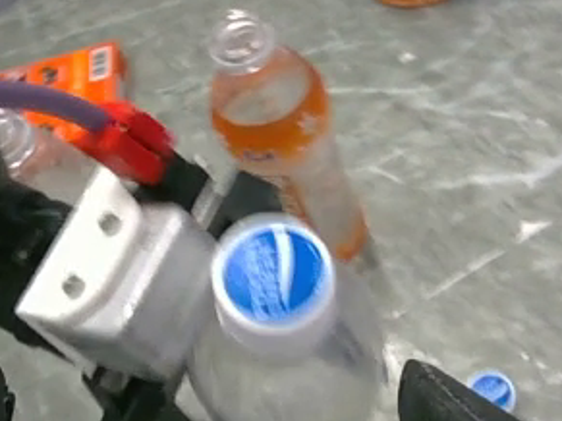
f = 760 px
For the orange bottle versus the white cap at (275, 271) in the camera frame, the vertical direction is up.
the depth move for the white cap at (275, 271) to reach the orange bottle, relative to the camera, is farther
